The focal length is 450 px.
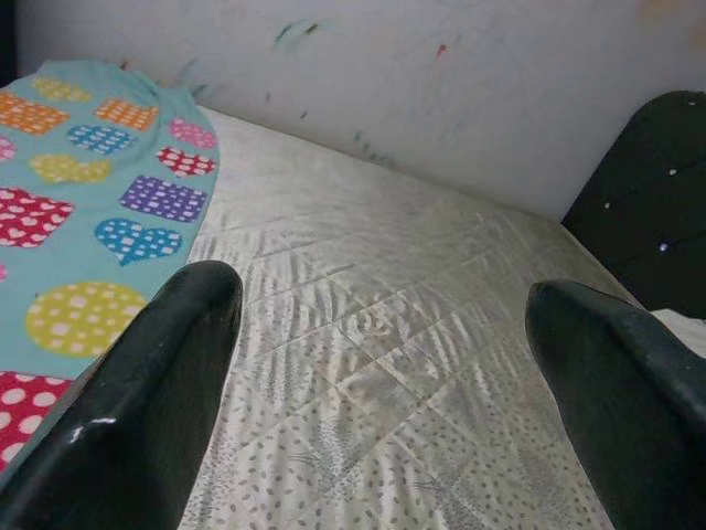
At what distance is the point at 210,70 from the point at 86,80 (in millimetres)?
324

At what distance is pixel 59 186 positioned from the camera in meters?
0.74

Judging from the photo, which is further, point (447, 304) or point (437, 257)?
point (437, 257)

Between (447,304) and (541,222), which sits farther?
(541,222)

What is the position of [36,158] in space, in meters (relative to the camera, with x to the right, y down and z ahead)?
(-0.559, -0.182, 0.776)

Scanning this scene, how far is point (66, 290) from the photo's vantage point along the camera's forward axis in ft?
1.86

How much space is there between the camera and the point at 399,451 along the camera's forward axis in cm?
55.0

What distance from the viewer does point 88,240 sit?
2.163 feet

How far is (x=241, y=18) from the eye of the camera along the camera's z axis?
1218 millimetres

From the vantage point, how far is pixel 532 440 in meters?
0.65

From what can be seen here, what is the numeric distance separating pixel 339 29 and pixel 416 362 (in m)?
1.00

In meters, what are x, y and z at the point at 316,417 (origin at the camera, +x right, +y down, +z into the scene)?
(-0.052, 0.188, 0.546)

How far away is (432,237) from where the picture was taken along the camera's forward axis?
1.12m

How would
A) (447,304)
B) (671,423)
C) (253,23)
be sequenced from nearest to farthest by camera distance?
(671,423), (447,304), (253,23)

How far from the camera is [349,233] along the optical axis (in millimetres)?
978

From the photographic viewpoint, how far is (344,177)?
125.0 centimetres

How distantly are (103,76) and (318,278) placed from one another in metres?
0.83

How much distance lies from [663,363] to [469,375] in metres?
0.69

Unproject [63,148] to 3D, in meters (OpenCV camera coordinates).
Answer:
(-0.549, -0.213, 0.830)

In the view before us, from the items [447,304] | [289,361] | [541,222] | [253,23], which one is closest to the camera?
[289,361]

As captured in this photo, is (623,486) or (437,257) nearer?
(623,486)

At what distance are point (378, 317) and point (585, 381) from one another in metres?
0.69

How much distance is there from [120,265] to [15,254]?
0.12m
